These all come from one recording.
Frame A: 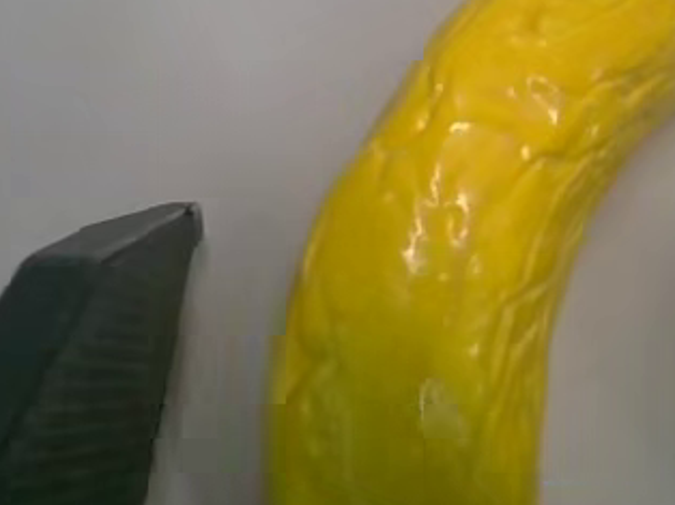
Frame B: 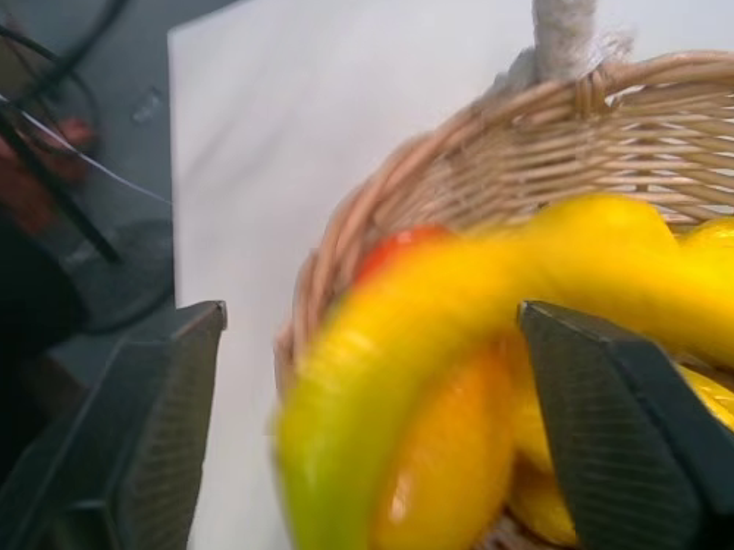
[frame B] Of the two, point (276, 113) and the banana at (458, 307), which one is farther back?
point (276, 113)
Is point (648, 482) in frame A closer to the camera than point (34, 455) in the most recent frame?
no
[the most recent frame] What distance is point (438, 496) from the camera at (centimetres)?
13.9 cm
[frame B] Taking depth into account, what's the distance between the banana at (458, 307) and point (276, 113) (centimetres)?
34.0 cm
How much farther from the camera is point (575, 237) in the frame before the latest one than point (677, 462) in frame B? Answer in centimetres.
2.4 cm
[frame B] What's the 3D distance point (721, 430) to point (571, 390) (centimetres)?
2.2 cm
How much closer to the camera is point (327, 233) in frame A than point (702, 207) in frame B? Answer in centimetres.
13.7 cm
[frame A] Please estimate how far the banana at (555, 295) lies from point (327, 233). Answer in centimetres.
2.3 cm
